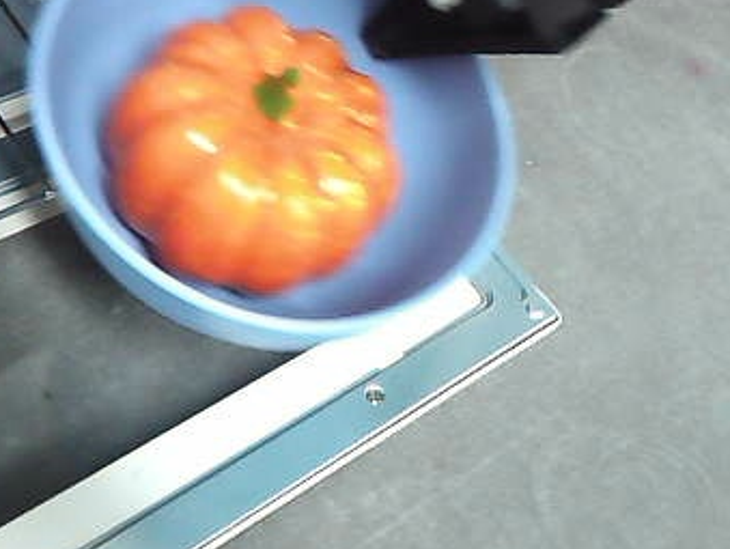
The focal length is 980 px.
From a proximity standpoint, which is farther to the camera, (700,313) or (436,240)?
(700,313)

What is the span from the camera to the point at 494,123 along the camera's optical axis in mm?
328

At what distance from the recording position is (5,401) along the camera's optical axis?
13.49 inches

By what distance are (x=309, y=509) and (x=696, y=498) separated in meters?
0.17

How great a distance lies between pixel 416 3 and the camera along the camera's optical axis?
12.58 inches

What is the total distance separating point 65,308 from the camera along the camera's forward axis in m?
0.37

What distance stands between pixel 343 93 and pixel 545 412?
164 mm

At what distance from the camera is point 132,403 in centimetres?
35.5

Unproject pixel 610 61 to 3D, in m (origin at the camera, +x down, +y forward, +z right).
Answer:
(-0.108, 0.521, 0.126)

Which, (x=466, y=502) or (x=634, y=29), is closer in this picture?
(x=466, y=502)

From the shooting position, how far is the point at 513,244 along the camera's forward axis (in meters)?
0.44

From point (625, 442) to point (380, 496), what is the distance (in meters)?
0.11

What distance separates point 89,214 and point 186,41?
0.07 meters

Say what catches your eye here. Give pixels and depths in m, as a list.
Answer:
- lowered door [164,498]: 0.301 m
- orange pumpkin [250,143]: 0.289 m
- blue bowl [143,5]: 0.316 m

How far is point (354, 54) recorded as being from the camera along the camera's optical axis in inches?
13.87

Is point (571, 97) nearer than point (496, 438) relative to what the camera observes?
No

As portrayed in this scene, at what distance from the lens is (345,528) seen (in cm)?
35.5

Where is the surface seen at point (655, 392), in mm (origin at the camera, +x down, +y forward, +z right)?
(51, 424, 125)
